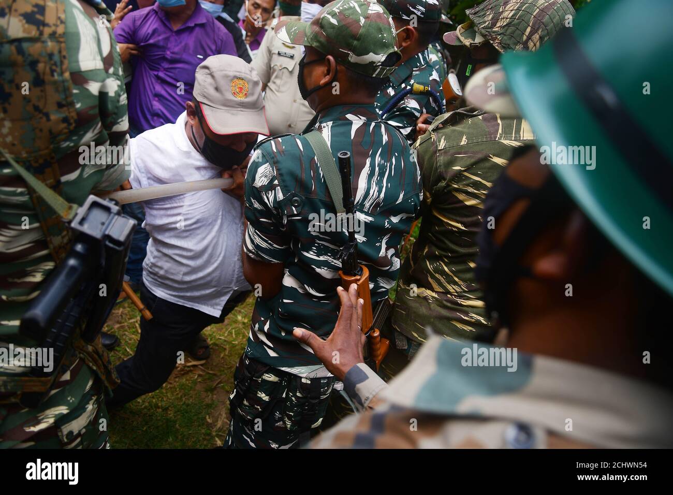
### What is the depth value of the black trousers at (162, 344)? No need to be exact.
234 cm

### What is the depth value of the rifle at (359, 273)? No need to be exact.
187 cm

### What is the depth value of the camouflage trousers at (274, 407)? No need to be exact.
204 cm

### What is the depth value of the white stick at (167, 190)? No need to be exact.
207 cm

